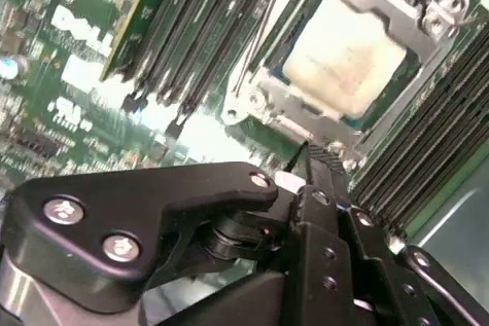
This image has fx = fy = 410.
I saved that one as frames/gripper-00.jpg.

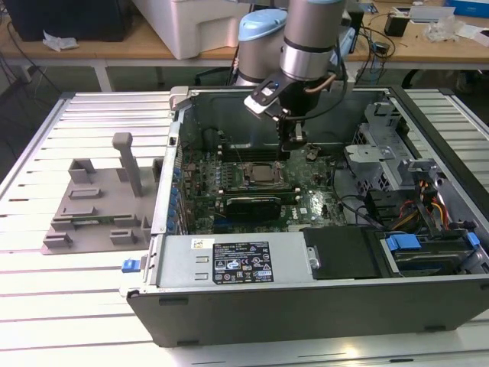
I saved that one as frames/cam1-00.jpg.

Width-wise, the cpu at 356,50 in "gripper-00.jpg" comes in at 1.7 inches.
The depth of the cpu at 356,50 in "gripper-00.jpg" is 6.9 inches.
